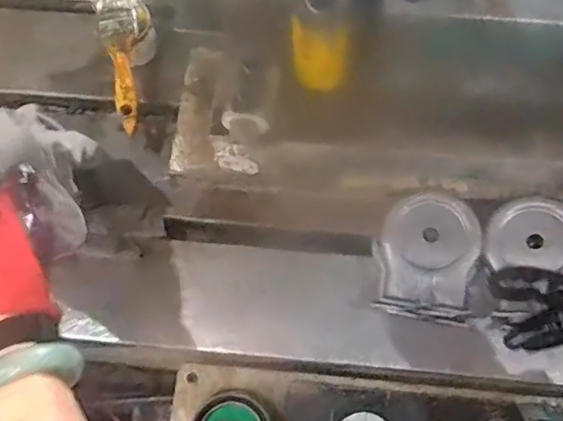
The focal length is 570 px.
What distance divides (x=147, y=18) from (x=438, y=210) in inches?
16.21

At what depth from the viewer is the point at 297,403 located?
616mm

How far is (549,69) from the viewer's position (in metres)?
0.437

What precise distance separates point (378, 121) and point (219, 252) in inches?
8.67

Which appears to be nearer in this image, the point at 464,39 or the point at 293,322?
the point at 464,39

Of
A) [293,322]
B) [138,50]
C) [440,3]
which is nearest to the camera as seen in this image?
[440,3]

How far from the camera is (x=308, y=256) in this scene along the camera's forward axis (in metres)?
0.615

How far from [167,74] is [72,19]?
0.136 metres

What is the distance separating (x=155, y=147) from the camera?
0.674 metres

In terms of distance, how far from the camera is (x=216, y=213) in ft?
2.101

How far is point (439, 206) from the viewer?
0.565 meters

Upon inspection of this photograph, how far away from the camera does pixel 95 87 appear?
2.354ft

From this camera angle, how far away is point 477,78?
19.14 inches

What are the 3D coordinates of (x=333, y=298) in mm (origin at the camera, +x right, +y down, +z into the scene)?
(55, 95, 603)

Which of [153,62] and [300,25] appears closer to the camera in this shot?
[300,25]

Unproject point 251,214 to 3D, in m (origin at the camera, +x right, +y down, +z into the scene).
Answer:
(-0.033, 0.005, 0.639)

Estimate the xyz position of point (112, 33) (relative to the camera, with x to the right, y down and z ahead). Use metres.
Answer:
(-0.194, -0.204, 0.662)

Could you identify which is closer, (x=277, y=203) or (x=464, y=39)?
(x=464, y=39)

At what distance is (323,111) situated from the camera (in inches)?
22.86

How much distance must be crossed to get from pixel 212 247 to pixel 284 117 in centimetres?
16.2

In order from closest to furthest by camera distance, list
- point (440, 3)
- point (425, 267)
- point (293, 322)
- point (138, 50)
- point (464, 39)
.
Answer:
1. point (440, 3)
2. point (464, 39)
3. point (425, 267)
4. point (293, 322)
5. point (138, 50)

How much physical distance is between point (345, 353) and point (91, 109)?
1.435ft

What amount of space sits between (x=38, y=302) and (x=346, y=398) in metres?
0.344
